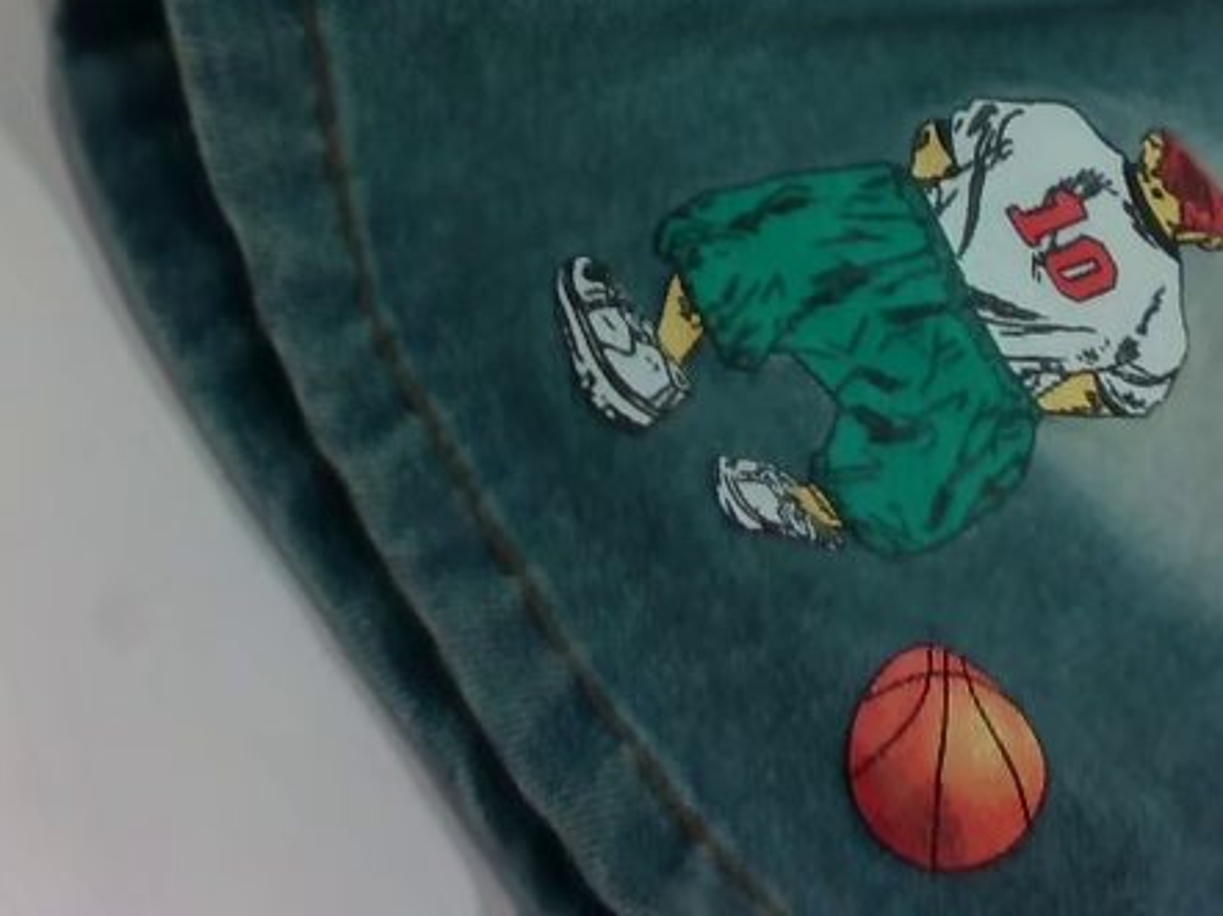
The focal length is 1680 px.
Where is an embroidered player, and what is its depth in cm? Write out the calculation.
Position in the image: (975, 291)
Edges: (864, 167), (982, 510)
Size in pixels = sqrt((982 - 864)^2 + (510 - 167)^2) = 363 px
Actual size ≈ 5.6 cm
Depth = focal length * actual size / size in pixels = 1680 * 5.6 / 363 = 25.9 cm
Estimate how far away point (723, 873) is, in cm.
18.9
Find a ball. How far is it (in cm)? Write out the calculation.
Position in the image: (944, 756)
Edges: (867, 692), (1017, 843)
Size in pixels = sqrt((1017 - 867)^2 + (843 - 692)^2) = 213 px
Actual size ≈ 2.7 cm
Depth = focal length * actual size / size in pixels = 1680 * 2.7 / 213 = 21.3 cm
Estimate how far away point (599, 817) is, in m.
0.18
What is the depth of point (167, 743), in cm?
16.5
